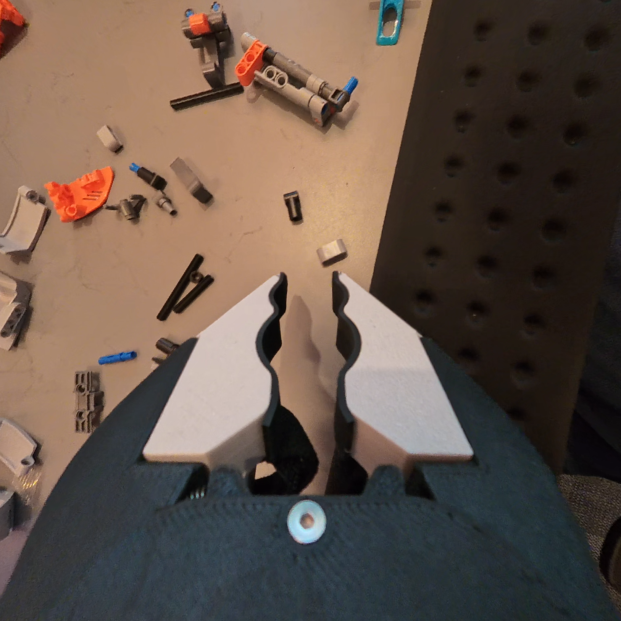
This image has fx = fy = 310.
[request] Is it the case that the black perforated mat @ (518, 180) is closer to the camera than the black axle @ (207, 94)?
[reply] yes
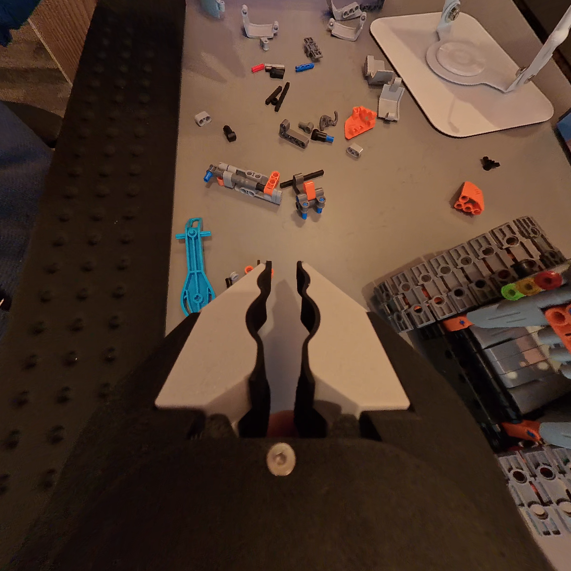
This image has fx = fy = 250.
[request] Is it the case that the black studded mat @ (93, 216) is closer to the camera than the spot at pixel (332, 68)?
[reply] yes
